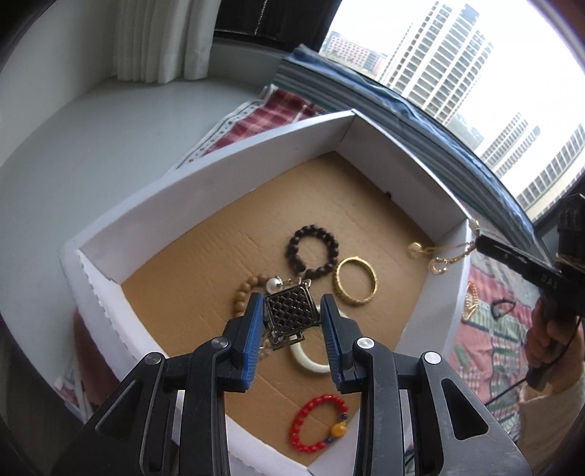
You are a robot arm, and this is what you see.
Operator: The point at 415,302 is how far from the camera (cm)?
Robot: Looking through the camera, the point at 415,302 is about 30.8 cm away.
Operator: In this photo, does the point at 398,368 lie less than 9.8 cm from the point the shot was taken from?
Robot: yes
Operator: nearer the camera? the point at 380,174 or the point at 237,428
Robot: Of the two, the point at 380,174 and the point at 237,428, the one nearest the camera is the point at 237,428.
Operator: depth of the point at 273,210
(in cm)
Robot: The point at 273,210 lies at roughly 30.9 cm from the camera.
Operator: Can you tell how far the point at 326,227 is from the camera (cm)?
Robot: From the lens, the point at 326,227 is about 32.5 cm away.
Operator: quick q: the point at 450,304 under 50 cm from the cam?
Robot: yes
